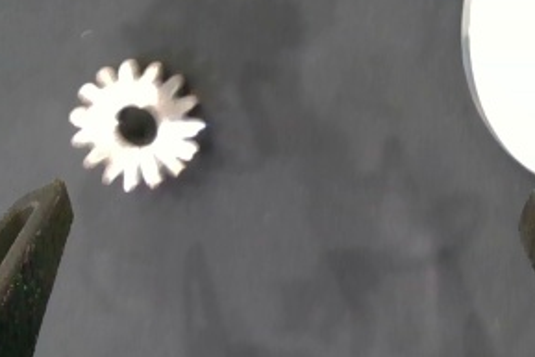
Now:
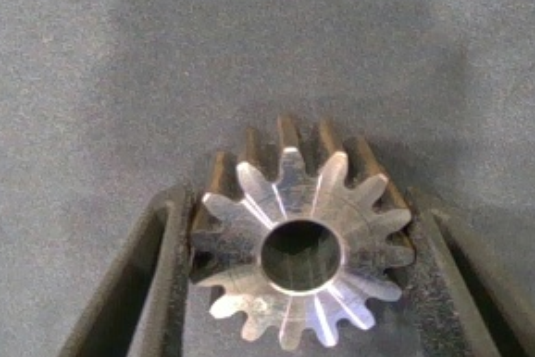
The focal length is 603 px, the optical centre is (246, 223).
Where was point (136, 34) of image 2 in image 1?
[51, 10]
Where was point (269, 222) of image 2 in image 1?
[117, 107]
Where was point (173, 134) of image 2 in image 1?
[73, 71]
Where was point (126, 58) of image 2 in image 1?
[45, 24]
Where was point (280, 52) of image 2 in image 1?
[135, 22]
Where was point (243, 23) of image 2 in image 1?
[113, 4]
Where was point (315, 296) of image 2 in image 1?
[151, 152]
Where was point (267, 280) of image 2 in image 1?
[123, 142]
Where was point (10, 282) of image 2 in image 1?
out of view
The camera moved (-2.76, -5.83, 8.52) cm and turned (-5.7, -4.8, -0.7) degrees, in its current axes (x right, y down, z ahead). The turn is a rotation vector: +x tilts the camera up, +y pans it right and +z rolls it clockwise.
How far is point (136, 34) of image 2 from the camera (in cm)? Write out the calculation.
Same point in image 1: (51, 10)
Lens distortion: small
With the camera's turn undone = (51, 10) rotated by (5.7, 4.8, 0.7) degrees = (102, -56)
Shift in y = -56 − 34 = -90 px
Pixels from centre = -56 − 223 = -279 px
Depth = (focal length × move down − pixels from centre × move ahead) ÷ shift = (603 × (-5.83) − (-279) × 8.52) ÷ (-90) = (-3515.49 − (-2377.08)) ÷ (-90) = -1138.41 ÷ (-90) = 12.6 cm
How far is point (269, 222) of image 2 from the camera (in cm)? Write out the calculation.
Same point in image 1: (117, 107)
Lens distortion: small
With the camera's turn undone = (117, 107) rotated by (5.7, 4.8, 0.7) degrees = (168, 44)
Shift in y = 44 − 222 = -178 px
Pixels from centre = 44 − 223 = -179 px
Depth = (focal length × move down − pixels from centre × move ahead) ÷ shift = (603 × (-5.83) − (-179) × 8.52) ÷ (-178) = (-3515.49 − (-1525.08)) ÷ (-178) = -1990.41 ÷ (-178) = 11.2 cm
